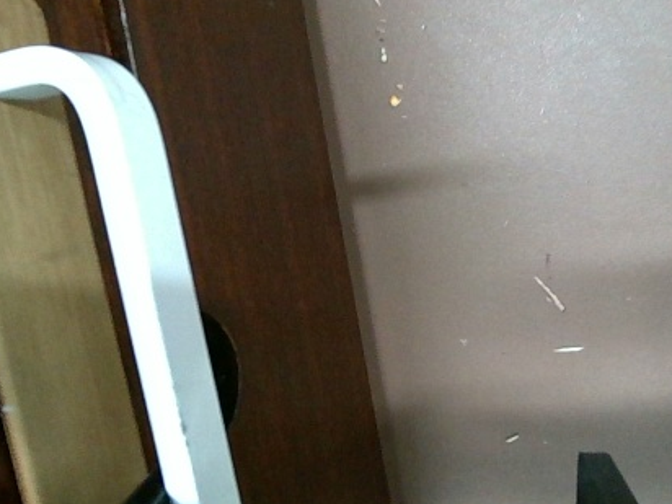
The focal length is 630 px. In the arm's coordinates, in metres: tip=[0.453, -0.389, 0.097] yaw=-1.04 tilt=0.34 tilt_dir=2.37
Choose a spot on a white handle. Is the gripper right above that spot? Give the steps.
White handle: pixel (106, 95)
Going straight down, the gripper lands at: (488, 337)
Gap right in the picture: about -0.039 m
Gap up in the picture: about 0.095 m
Picture right, in the arm's axes = (cos(yaw), sin(yaw)) = (cos(-1.04), sin(-1.04)) = (0.506, -0.862)
Picture up, in the arm's axes = (-sin(yaw), cos(yaw)) = (0.862, 0.506)
Move = gap right * picture right + gap up * picture up = -0.039 * (0.506, -0.862) + 0.095 * (0.862, 0.506) = (0.062, 0.082) m
Goal = tip + move = (0.453, -0.389) + (0.062, 0.082) = (0.515, -0.307) m
Distance to move = sqrt(0.062^2 + 0.082^2) = 0.103 m
Lined up (within 0.02 m)? 0.103 >= 0.02, so no
